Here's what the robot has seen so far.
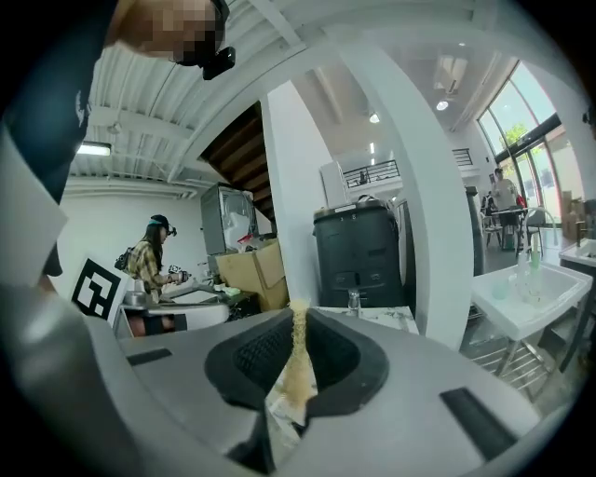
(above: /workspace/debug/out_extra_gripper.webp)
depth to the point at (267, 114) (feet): 3.4
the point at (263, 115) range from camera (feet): 3.4
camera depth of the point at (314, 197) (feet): 5.1
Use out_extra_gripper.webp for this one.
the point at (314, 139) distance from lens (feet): 7.0
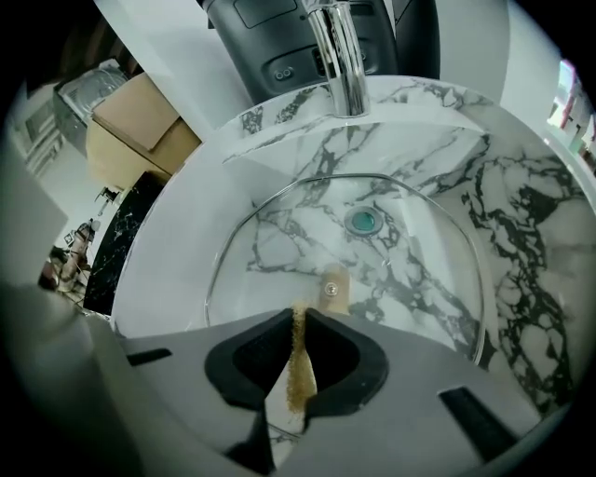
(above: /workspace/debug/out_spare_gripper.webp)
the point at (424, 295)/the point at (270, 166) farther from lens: point at (270, 166)
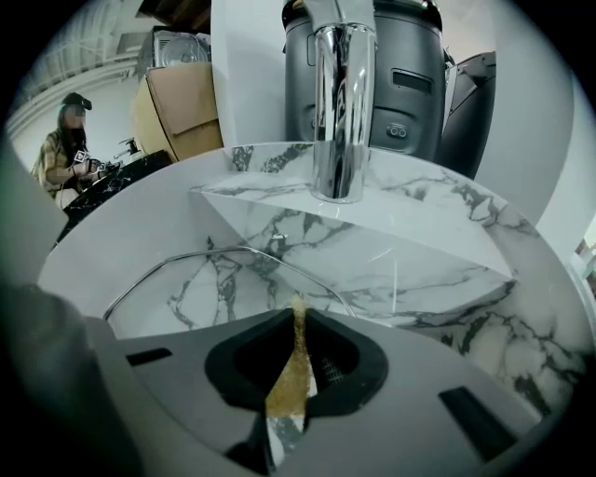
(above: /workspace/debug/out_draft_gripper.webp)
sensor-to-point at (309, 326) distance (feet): 0.3
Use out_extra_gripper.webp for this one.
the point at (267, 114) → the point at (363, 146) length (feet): 14.9
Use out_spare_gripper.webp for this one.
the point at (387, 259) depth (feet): 0.6
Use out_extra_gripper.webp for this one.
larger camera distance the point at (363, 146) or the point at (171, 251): point at (363, 146)
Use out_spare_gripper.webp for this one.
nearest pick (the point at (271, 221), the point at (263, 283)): point at (263, 283)
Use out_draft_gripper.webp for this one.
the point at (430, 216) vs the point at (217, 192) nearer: point at (430, 216)
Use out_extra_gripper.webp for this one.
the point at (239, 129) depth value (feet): 4.8
